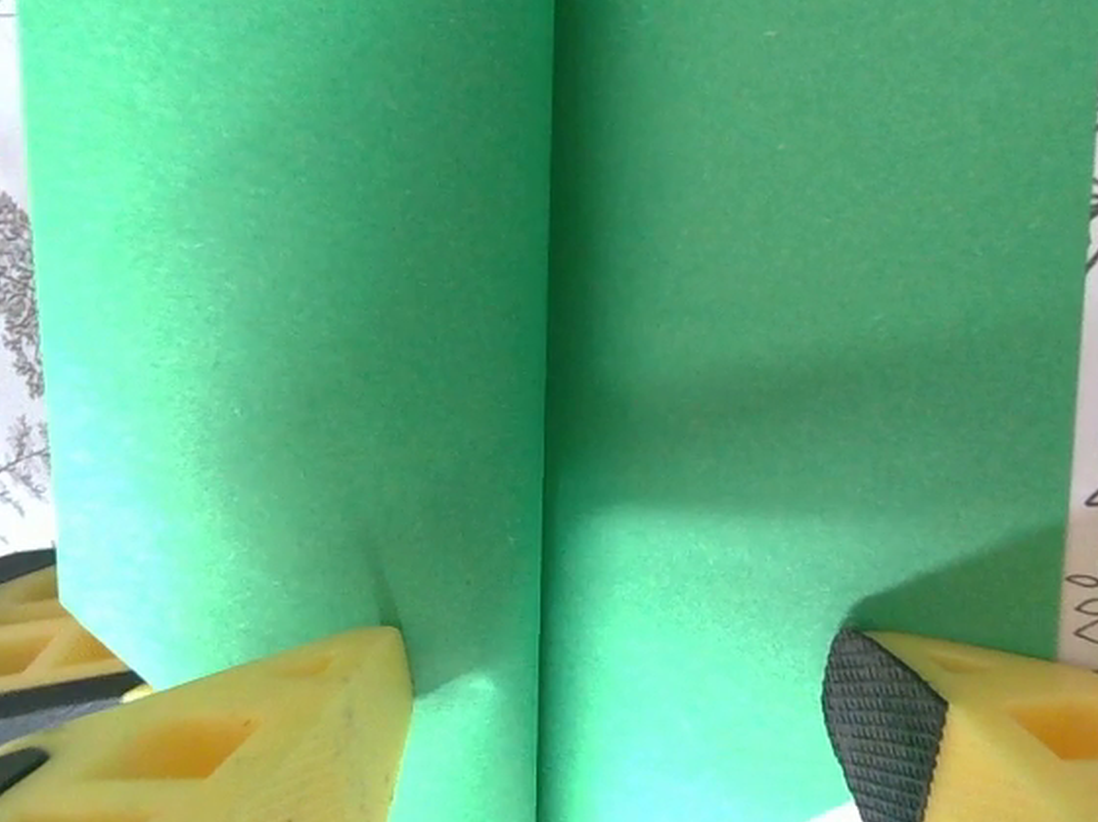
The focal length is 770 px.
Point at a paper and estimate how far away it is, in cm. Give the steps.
Position in the image: (779, 290)
Opposite edges: (47, 367), (1073, 367)
Apparent size = 1073 - 47 = 1026 px
Actual size ≈ 10.5 cm
Distance = focal length × actual size / apparent size = 770 × 10.5 / 1026 = 7.9 cm
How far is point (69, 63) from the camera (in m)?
0.071
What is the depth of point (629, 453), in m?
0.093
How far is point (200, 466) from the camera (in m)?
0.081
